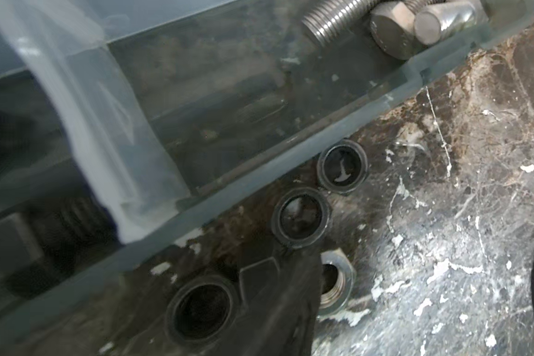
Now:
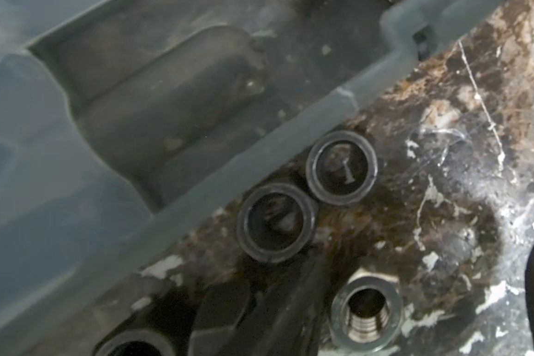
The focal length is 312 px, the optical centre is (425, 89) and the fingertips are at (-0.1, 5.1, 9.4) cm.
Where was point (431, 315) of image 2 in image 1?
[395, 284]
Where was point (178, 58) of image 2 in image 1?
[225, 70]
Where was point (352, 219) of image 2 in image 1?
[342, 205]
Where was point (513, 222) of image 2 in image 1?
[455, 215]
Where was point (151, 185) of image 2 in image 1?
[190, 164]
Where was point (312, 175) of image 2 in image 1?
[321, 169]
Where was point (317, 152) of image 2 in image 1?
[326, 152]
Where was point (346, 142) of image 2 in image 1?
[345, 146]
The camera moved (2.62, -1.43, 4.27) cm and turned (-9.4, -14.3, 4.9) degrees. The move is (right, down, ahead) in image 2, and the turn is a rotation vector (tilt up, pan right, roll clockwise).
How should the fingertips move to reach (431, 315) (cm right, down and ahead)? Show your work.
Match in image 1: (395, 284)
Lens distortion: small
With the camera's turn undone = (395, 284) rotated by (9.4, 14.3, -4.9) degrees = (486, 219)
Parallax in y = 219 - 315 = -96 px
Pixels from centre = 219 - 89 = 130 px
Depth = (focal length × move down - pixels from centre × move ahead) / parallax = (312 × (-1.43) - 130 × 4.27) / (-96) = (-446.16 - 555.1) / (-96) = -1001.26 / (-96) = 10.4 cm
Right of the camera ≈ 0.2 cm
Down from the camera ≈ 7.1 cm
From the fingertips = (right, down, depth) - fingertips = (0.2, 7.1, 10.4) - (-0.1, 5.1, 9.4) = (0.3, 2.0, 1.0) cm
Would the fingertips close on that exact spot? no
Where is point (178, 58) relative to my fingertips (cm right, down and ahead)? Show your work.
Match in image 1: (225, 70)
Lens distortion: small
With the camera's turn undone = (225, 70) rotated by (9.4, 14.3, -4.9) degrees = (316, 35)
Parallax in x = 316 - 178 = 138 px
Pixels from centre = 316 - 425 = -109 px
Depth = (focal length × move right - pixels from centre × move ahead) / parallax = (312 × 2.62 - (-109) × 4.27) / 138 = (817.44 - (-465.43)) / 138 = 1282.87 / 138 = 9.3 cm
Right of the camera = (x - centre x) × depth / focal length = (178 - 425) × 9.3 / 312 = -7.4 cm
Down from the camera = (y - centre y) × depth / focal length = (58 - 89) × 9.3 / 312 = -0.9 cm
From the fingertips = (right, down, depth) - fingertips = (-7.4, -0.9, 9.3) - (-0.1, 5.1, 9.4) = (-7.3, -6.0, -0.1) cm
Would the fingertips close on that exact spot? no
